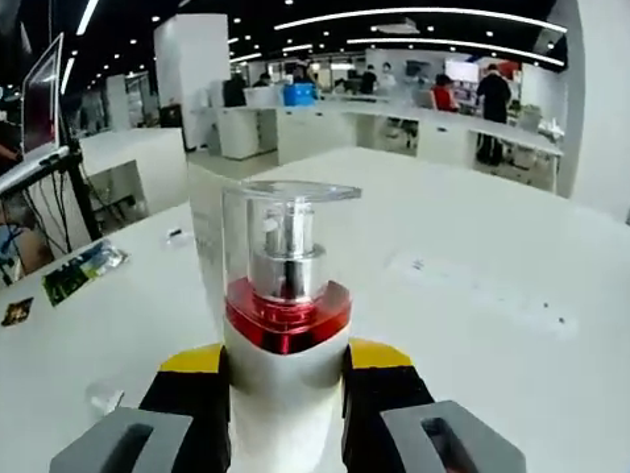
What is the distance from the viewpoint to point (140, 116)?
450.1cm

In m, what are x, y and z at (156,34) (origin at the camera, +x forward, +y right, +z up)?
(3.354, -2.714, 3.572)

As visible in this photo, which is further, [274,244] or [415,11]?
[415,11]

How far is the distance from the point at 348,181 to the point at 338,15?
525.1 cm

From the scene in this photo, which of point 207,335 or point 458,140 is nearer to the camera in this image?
point 207,335

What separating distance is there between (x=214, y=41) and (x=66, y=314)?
15.962 ft

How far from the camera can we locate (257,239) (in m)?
0.084

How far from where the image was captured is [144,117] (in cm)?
456.2

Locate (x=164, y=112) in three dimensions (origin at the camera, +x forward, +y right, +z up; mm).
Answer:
(3820, -2481, 2067)

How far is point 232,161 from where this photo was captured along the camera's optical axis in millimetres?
3559

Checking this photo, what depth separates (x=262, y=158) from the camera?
359.6cm

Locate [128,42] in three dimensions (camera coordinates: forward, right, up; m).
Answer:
(3.477, -3.497, 3.743)

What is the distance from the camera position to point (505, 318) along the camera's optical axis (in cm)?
26.5

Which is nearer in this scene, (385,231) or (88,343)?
(88,343)

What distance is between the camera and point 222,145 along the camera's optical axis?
3.622 m

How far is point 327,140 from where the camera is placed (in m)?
2.655

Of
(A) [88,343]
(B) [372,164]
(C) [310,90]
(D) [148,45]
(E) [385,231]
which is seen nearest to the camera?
(A) [88,343]

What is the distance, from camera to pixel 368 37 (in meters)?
4.627

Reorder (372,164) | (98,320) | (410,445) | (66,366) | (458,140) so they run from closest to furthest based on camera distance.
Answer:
(410,445), (66,366), (98,320), (372,164), (458,140)

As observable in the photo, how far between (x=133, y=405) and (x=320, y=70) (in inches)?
234.40

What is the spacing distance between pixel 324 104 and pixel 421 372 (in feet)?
10.228

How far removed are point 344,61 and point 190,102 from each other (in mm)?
3190

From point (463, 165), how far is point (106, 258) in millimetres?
2254
